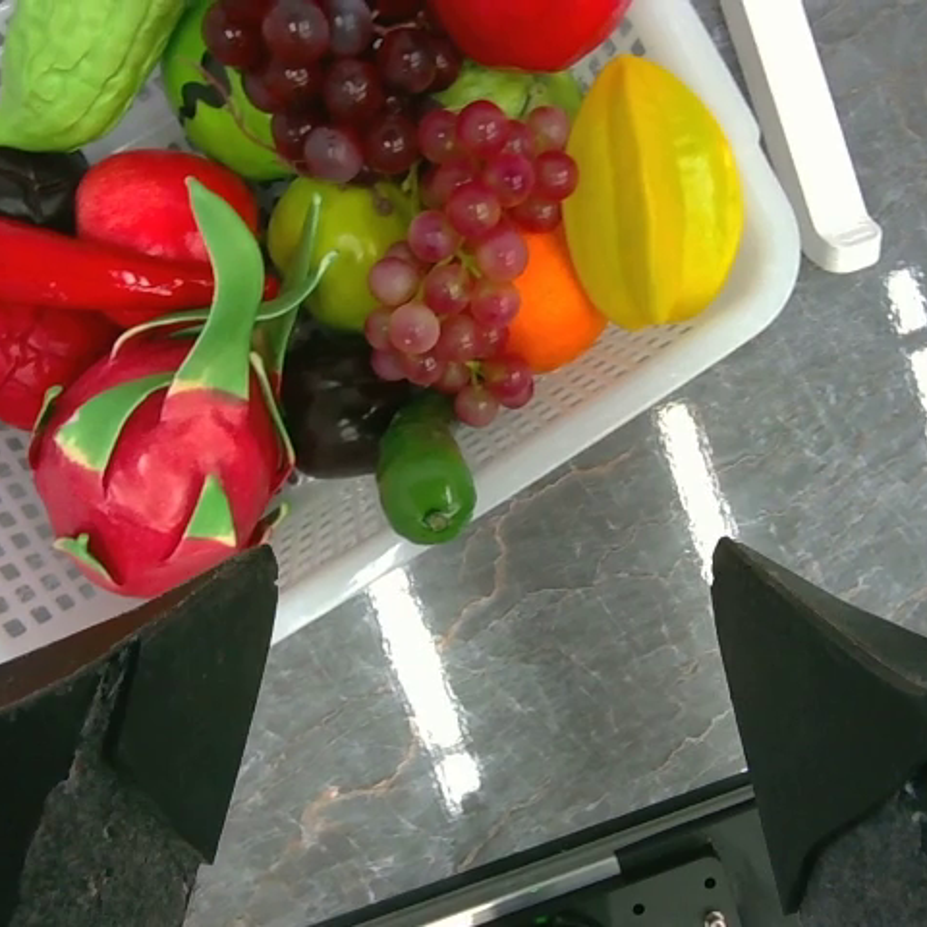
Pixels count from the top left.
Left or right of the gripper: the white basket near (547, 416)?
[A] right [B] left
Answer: A
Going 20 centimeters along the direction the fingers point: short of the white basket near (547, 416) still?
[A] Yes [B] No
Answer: B
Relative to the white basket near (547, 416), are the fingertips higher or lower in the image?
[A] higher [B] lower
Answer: B
